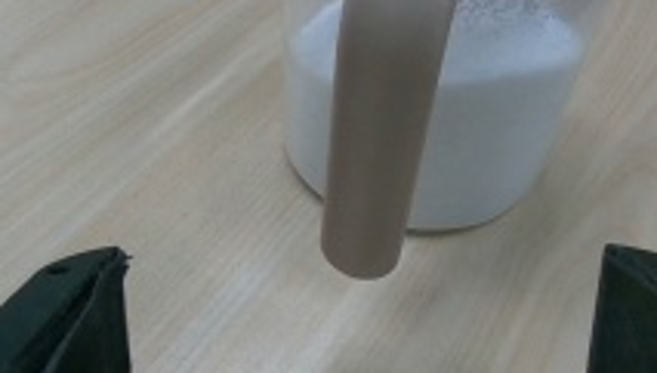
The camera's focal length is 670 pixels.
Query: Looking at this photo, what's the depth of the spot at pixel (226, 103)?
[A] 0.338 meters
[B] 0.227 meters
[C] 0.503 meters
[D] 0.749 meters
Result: B
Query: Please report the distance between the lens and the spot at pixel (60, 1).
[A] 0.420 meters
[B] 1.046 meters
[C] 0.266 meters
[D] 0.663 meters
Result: C
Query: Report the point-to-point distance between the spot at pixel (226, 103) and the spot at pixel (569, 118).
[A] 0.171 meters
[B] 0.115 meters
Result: B
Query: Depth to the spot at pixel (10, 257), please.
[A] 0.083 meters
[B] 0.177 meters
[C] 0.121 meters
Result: B
